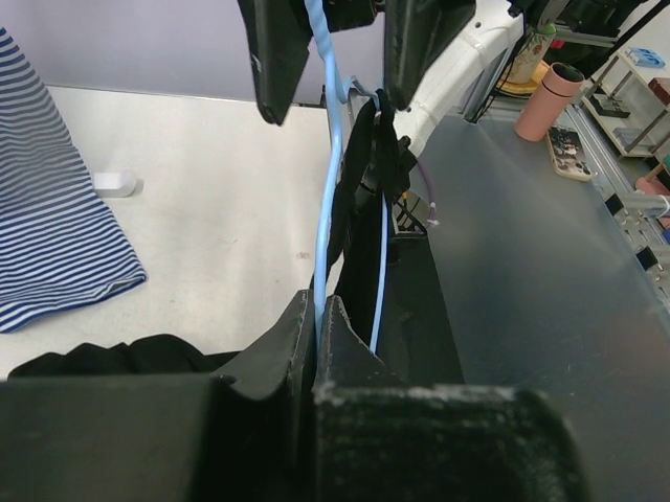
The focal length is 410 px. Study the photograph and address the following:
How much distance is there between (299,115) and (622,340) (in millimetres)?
628

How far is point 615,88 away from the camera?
2315 mm

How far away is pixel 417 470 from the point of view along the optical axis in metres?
0.03

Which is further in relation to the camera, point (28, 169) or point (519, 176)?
point (519, 176)

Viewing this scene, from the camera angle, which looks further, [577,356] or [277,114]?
[577,356]

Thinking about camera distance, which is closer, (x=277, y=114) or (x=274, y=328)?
(x=274, y=328)

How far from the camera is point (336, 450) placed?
0.03 m

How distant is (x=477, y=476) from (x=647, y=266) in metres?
0.82

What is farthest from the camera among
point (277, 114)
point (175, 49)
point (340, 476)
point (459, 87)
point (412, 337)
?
point (175, 49)

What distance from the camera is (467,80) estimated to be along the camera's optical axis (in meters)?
0.48

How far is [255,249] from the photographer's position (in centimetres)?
56.9

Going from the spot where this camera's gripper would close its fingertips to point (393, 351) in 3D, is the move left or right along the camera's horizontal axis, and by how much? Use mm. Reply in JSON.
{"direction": "right", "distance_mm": 80}

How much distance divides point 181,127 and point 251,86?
17.4 cm

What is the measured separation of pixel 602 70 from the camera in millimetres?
2374

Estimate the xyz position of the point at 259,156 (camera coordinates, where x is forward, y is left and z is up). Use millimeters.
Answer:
(670, 120, 162)

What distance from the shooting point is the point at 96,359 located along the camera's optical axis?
15.59 inches

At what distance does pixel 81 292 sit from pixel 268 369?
495 mm

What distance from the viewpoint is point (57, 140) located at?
48.7cm

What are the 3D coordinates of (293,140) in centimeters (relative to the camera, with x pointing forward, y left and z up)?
(70.5, 6.7, 19.7)

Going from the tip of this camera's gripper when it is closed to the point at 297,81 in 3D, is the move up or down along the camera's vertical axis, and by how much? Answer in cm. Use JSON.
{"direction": "up", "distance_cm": 10.8}

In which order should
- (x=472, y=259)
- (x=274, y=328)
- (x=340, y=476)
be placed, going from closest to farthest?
(x=340, y=476) → (x=274, y=328) → (x=472, y=259)

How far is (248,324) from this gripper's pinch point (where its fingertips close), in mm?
375

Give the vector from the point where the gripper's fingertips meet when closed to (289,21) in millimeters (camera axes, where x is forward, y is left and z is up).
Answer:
(50, 16, 132)

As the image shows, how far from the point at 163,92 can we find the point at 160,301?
1.508ft

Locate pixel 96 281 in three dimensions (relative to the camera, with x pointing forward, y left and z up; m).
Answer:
(0.497, 0.287, -0.032)

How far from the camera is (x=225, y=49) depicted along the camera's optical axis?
0.71 meters

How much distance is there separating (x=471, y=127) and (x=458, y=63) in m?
0.37
